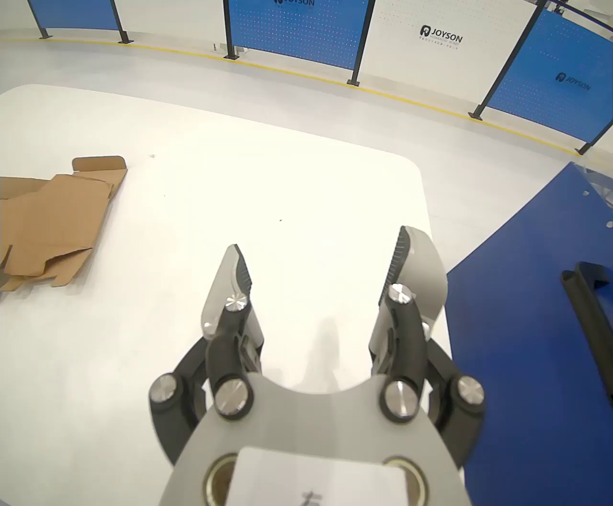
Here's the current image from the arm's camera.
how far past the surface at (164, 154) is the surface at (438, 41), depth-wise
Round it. Looks like 6 ft.
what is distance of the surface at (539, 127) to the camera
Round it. Estimated at 8 ft.
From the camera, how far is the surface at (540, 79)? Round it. 7 ft or so.
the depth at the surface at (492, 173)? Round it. The surface at (492, 173) sits about 6 ft away.
